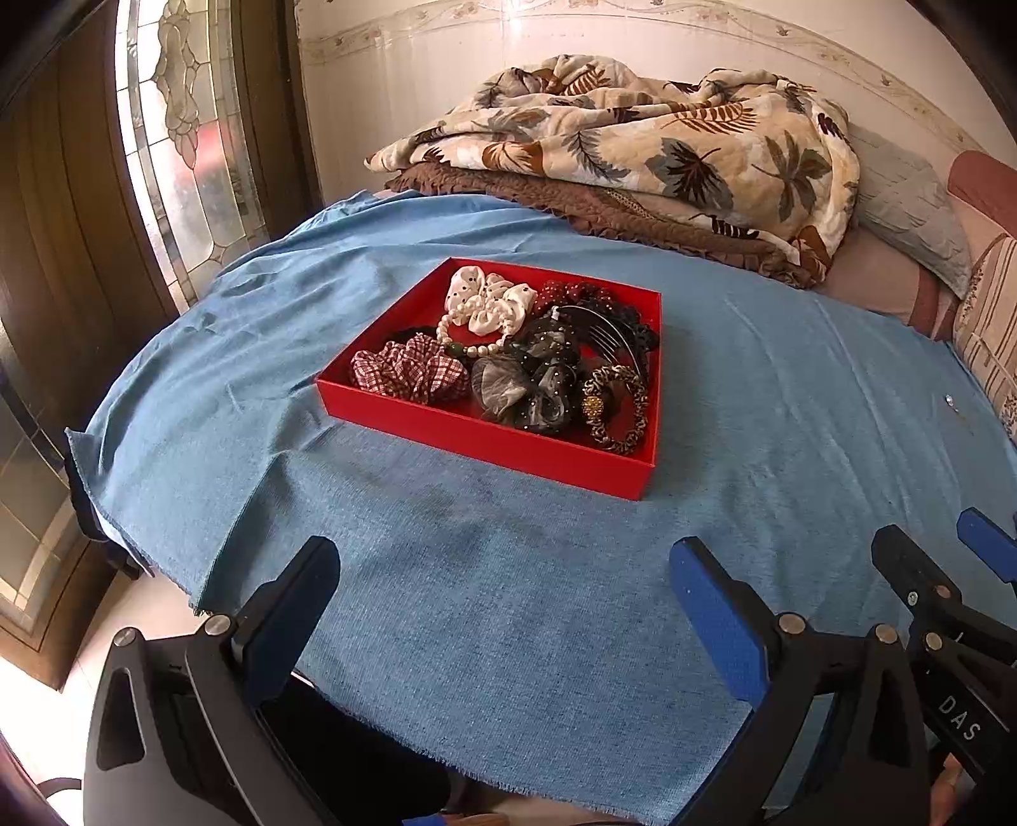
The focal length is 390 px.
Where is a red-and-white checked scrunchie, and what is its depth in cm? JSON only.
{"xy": [414, 371], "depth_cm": 26.2}
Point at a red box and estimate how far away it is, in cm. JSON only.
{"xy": [570, 460], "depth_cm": 22.6}
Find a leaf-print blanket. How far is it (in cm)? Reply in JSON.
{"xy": [732, 153], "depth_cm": 40.8}
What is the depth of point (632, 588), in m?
0.191
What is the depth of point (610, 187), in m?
0.522
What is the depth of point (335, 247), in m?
0.553
